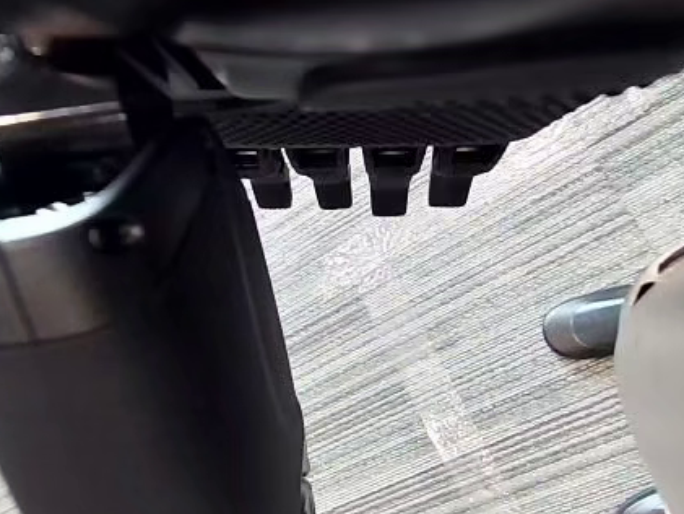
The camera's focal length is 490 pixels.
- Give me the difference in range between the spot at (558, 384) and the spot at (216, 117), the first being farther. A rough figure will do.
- 19in
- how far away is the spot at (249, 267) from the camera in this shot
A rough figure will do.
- 3in
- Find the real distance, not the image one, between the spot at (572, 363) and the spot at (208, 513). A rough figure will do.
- 22in
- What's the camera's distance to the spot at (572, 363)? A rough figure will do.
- 21in
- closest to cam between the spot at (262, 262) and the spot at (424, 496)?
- the spot at (262, 262)
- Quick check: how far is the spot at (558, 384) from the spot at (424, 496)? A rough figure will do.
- 8in
